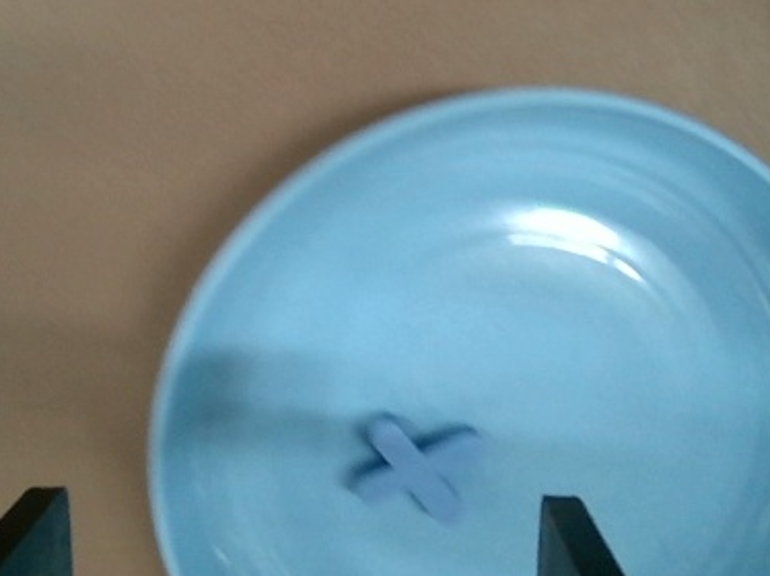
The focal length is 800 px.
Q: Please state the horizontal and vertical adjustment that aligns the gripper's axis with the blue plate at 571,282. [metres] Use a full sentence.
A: The sideways and vertical offset from the gripper's axis to the blue plate at 571,282 is 0.071 m right and 0.042 m up.
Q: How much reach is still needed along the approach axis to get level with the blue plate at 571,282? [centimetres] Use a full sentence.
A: In the pointing direction, the distance still to close between the jaws and the blue plate at 571,282 is 6.5 cm.
